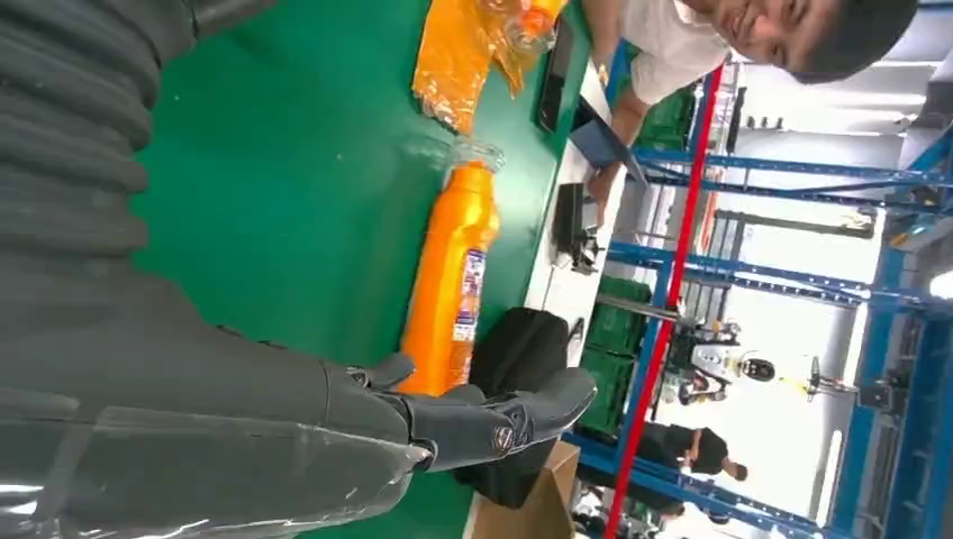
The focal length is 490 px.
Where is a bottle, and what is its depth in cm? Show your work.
Pixel: (464, 218)
Endpoints: (420, 263), (482, 276)
Size in pixels = √((482 - 420)² + (276 - 263)²) = 63 px
Physical size ≈ 6.9 cm
Depth = focal length × physical size / size in pixels = 490 × 6.9 / 63 = 53.7 cm
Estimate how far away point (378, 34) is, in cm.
42.6
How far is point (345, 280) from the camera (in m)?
0.45
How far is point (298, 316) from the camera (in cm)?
40.8
